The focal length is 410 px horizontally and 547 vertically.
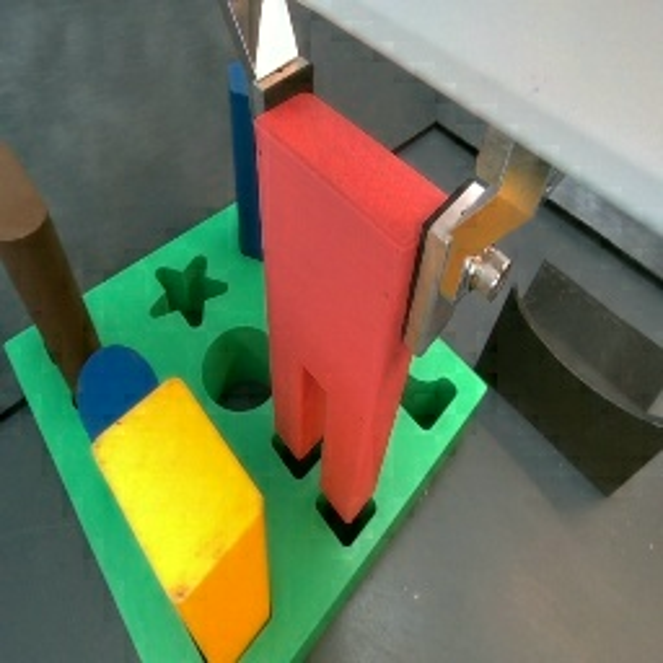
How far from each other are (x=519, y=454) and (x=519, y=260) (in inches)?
7.11

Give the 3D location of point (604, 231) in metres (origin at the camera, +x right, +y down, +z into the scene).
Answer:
(0.310, -0.085, 0.442)

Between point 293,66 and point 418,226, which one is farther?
point 293,66

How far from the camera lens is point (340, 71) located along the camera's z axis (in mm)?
446

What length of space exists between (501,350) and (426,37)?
28.0 centimetres

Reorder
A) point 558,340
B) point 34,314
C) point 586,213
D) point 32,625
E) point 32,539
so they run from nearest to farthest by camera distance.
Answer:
1. point 34,314
2. point 32,625
3. point 32,539
4. point 558,340
5. point 586,213

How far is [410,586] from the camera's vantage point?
25.8cm

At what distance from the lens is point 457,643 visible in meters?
0.24

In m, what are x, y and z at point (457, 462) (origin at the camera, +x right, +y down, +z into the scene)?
(0.100, 0.072, 0.304)

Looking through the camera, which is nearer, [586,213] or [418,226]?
[418,226]

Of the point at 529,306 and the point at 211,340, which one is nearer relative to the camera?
the point at 211,340

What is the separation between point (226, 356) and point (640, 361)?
0.34 meters

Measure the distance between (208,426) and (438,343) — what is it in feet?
0.66

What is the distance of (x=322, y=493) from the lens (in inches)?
9.11

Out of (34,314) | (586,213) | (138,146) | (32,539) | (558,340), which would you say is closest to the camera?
(34,314)

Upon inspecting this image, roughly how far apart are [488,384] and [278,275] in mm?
245

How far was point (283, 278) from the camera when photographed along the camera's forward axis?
0.523ft

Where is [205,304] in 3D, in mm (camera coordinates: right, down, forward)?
(-85, -16, 293)

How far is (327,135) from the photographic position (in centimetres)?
12.8

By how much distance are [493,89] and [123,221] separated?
1.062 feet

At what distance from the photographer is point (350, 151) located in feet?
0.41

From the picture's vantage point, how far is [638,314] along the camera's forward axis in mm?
402

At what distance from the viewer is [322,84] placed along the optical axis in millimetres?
433
